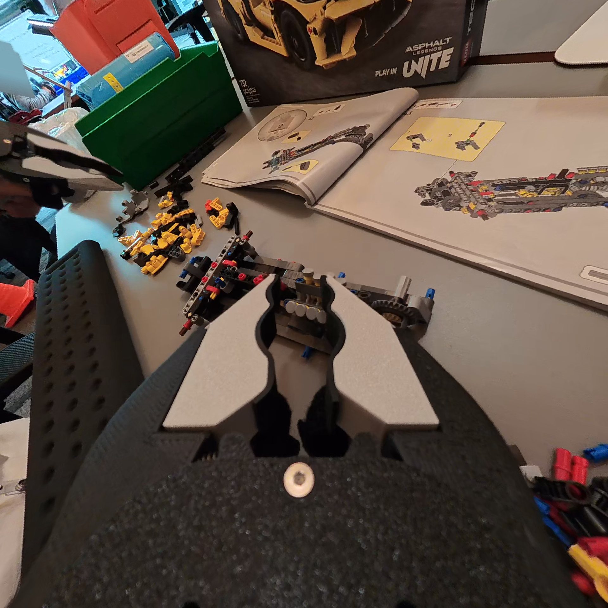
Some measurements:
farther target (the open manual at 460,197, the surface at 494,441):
The open manual at 460,197.
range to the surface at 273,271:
8.8 inches.
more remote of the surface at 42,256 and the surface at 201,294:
The surface at 42,256.
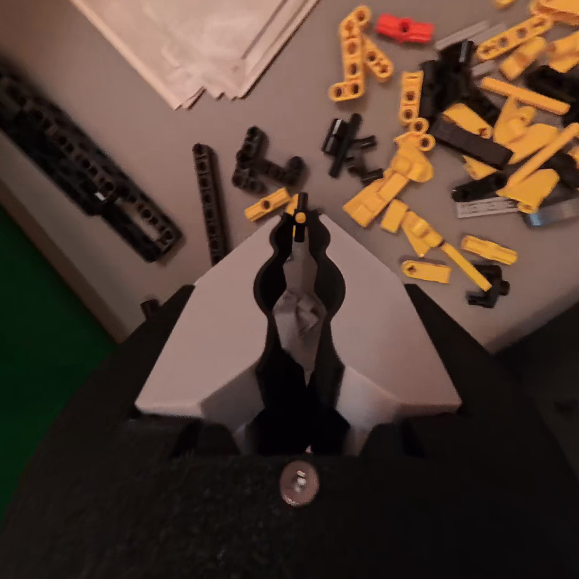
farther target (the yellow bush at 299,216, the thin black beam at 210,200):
The thin black beam.
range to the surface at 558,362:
5.9 inches.
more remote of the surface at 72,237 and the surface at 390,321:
The surface at 72,237.
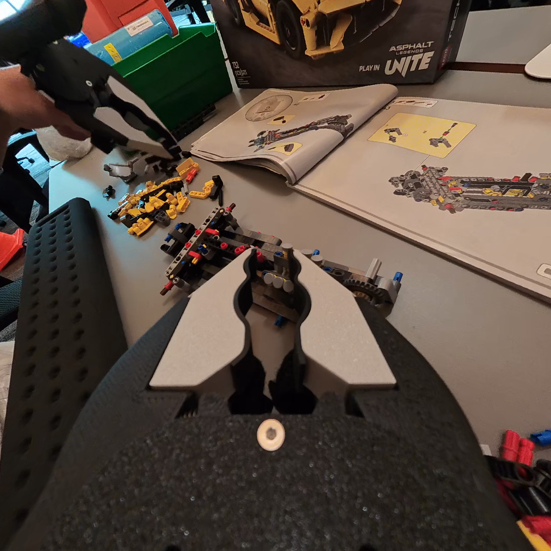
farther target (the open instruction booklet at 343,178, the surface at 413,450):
The open instruction booklet at 343,178.
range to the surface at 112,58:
34.7 inches.
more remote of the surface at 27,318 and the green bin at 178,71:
The green bin at 178,71.
